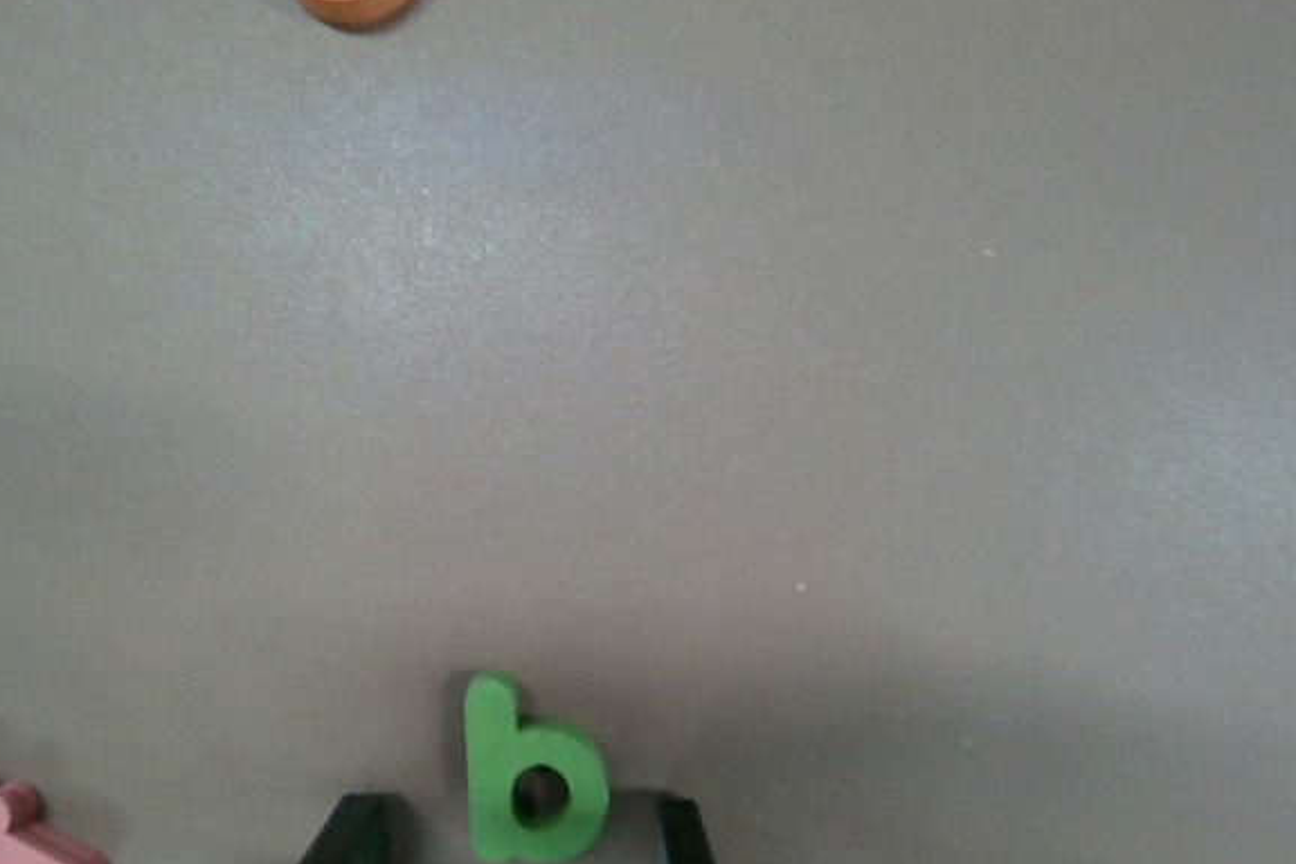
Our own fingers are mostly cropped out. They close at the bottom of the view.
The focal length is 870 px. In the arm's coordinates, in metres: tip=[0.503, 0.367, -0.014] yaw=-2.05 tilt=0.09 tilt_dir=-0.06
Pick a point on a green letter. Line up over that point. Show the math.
Green letter: pixel (527, 779)
Going straight down, the gripper lands at: (524, 847)
Gap right in the image ≈ 0.002 m
Gap up in the image ≈ 0.014 m
Image right, in the arm's axes = (cos(yaw), sin(yaw)) = (cos(-2.05), sin(-2.05)) = (-0.461, -0.887)
Image up, in the arm's axes = (-sin(yaw), cos(yaw)) = (0.887, -0.461)
Move = gap right × image right + gap up × image up = 0.002 × (-0.461, -0.887) + 0.014 × (0.887, -0.461) = (0.011, -0.008) m
Goal = tip + move = (0.503, 0.367) + (0.011, -0.008) = (0.514, 0.359) m
Distance to move = √(0.011² + (-0.008)²) = 0.014 m
Lined up already (within 0.02 m)? 0.014 < 0.02, so yes
